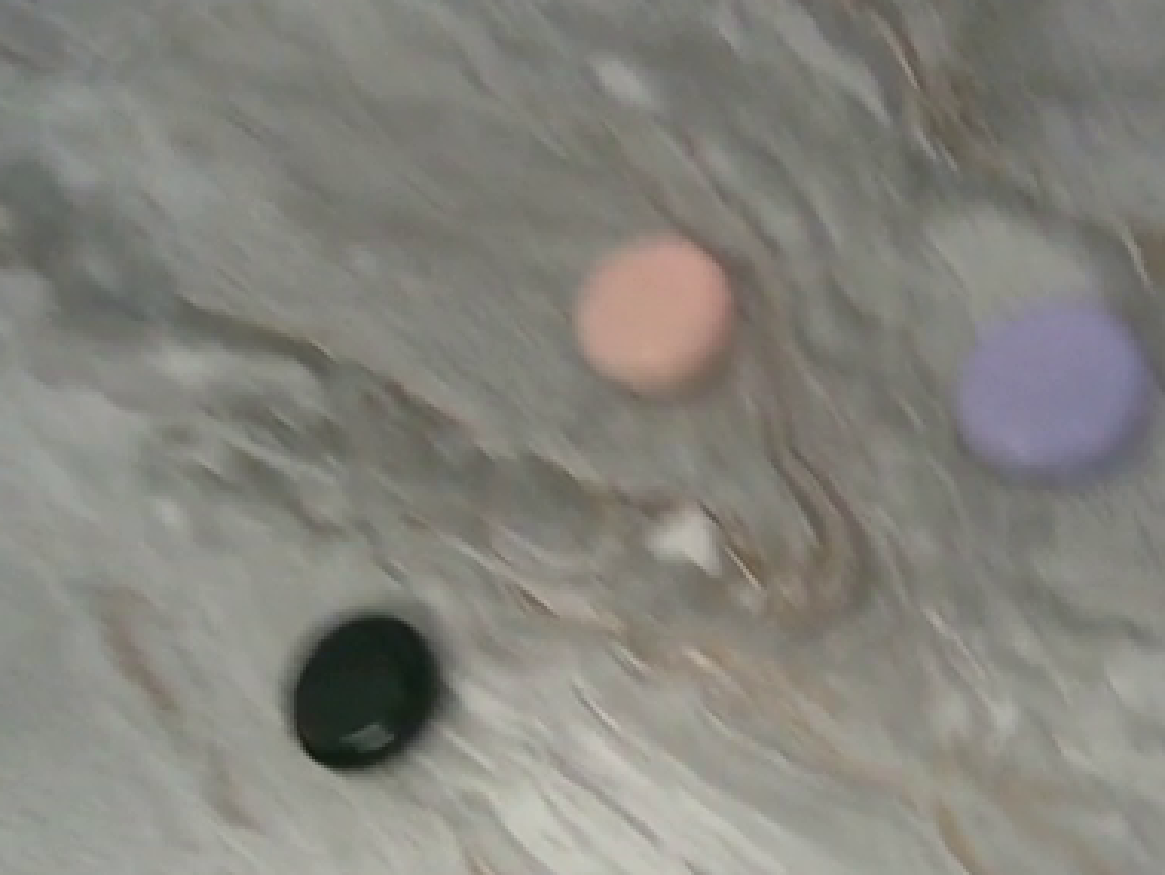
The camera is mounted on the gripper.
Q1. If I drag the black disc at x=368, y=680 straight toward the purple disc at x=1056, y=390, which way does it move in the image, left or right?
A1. right

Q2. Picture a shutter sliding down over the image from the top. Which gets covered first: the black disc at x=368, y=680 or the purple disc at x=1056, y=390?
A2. the purple disc

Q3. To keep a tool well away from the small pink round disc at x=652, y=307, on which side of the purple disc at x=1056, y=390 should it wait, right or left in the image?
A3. right

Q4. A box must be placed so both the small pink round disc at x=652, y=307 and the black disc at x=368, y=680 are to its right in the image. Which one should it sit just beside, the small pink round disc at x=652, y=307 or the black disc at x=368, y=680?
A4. the black disc

